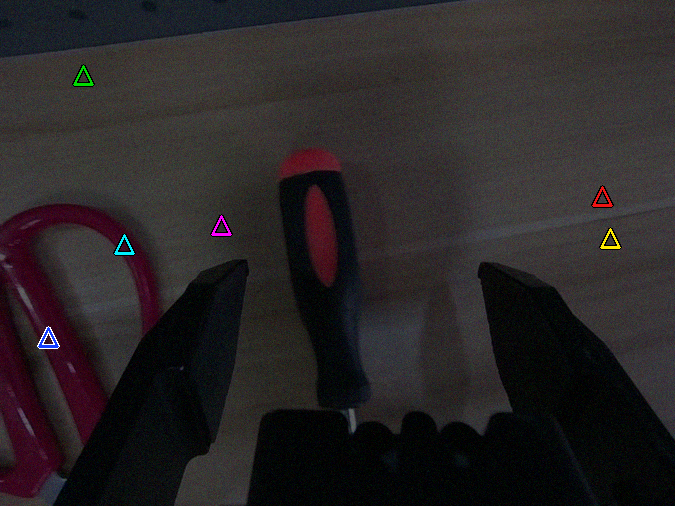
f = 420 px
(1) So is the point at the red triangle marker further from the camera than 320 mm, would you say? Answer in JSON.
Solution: {"answer": false}
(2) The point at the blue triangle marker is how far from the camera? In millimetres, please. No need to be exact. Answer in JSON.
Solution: {"answer_mm": 140}
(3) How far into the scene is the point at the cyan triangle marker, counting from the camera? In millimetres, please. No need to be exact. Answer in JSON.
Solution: {"answer_mm": 147}
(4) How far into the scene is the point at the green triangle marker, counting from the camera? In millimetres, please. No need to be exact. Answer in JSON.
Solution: {"answer_mm": 158}
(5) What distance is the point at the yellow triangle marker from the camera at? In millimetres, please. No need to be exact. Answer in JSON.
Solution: {"answer_mm": 160}
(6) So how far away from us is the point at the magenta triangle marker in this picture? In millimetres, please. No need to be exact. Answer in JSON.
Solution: {"answer_mm": 154}
